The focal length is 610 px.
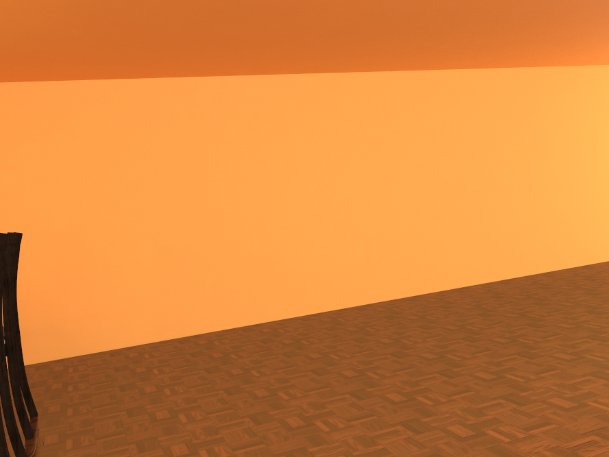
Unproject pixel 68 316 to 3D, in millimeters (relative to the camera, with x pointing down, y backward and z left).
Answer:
(544, -3768, 1462)

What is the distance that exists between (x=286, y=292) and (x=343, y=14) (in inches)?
78.4

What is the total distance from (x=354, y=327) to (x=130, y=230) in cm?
155

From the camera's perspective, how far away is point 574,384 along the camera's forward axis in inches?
90.4

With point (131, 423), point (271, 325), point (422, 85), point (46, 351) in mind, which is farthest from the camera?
point (422, 85)

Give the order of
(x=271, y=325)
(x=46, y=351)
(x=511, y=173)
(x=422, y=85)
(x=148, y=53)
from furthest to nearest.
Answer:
1. (x=511, y=173)
2. (x=422, y=85)
3. (x=271, y=325)
4. (x=46, y=351)
5. (x=148, y=53)

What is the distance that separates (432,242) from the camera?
185 inches

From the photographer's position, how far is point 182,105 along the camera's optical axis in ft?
13.2

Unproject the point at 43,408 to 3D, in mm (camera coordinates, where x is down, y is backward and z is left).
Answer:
(809, -2743, 1176)

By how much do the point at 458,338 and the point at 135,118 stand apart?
2.40 m

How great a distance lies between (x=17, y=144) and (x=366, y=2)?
225 cm

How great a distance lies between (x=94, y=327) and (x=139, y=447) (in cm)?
185

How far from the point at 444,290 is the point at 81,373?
2.71 m

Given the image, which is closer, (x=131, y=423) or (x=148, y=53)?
(x=131, y=423)

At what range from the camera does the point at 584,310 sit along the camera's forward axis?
353 centimetres

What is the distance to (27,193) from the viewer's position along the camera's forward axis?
3686 mm

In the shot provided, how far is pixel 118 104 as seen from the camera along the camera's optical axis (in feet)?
12.7

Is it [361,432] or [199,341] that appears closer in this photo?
[361,432]

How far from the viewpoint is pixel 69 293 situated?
148 inches

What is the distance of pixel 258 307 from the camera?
421 centimetres

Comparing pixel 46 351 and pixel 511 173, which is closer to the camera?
pixel 46 351

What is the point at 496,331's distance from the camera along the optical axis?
3.24 m

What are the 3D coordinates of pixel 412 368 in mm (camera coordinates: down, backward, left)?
(626, -2738, -485)
